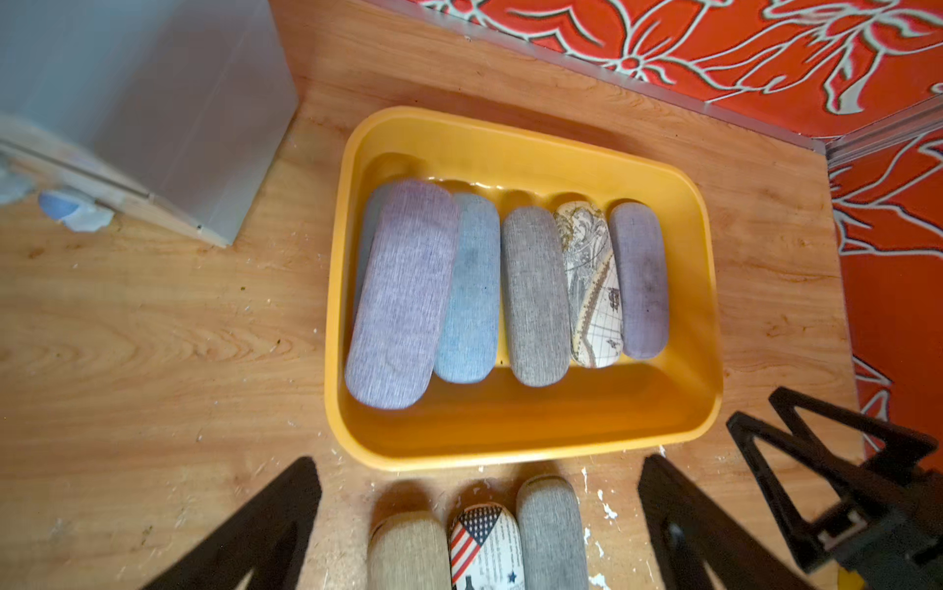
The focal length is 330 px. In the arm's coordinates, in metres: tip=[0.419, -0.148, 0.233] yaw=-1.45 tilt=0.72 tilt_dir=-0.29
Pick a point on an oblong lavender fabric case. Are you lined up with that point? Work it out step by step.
Oblong lavender fabric case: pixel (407, 281)
Where the gripper would land if lowered vertically: (404, 401)
Gap right in the picture ~ -0.001 m
Gap up in the picture ~ 0.081 m
Picture right, in the arm's axes = (cos(yaw), sin(yaw)) = (cos(-1.45), sin(-1.45)) = (0.121, -0.993)
Picture up, in the arm's axes = (-sin(yaw), cos(yaw)) = (0.993, 0.121)
Move = gap right * picture right + gap up * picture up = -0.001 * (0.121, -0.993) + 0.081 * (0.993, 0.121) = (0.080, 0.011) m
New position = tip + move = (0.419, -0.148) + (0.080, 0.011) = (0.499, -0.137) m
Distance to move = sqrt(0.080**2 + 0.011**2) = 0.081 m
Lined up (within 0.02 m)? 0.081 >= 0.02, so no
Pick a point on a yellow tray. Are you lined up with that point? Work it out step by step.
Yellow tray: pixel (633, 404)
Where the gripper would land if lowered vertically: (404, 401)
Gap right in the picture ~ 0.245 m
Gap up in the picture ~ -0.019 m
Picture right, in the arm's axes = (cos(yaw), sin(yaw)) = (cos(-1.45), sin(-1.45)) = (0.121, -0.993)
Picture up, in the arm's axes = (-sin(yaw), cos(yaw)) = (0.993, 0.121)
Move = gap right * picture right + gap up * picture up = 0.245 * (0.121, -0.993) + (-0.019) * (0.993, 0.121) = (0.011, -0.246) m
New position = tip + move = (0.419, -0.148) + (0.011, -0.246) = (0.430, -0.394) m
Distance to move = sqrt(0.011**2 + (-0.246)**2) = 0.246 m
Lined up (within 0.02 m)? 0.246 >= 0.02, so no
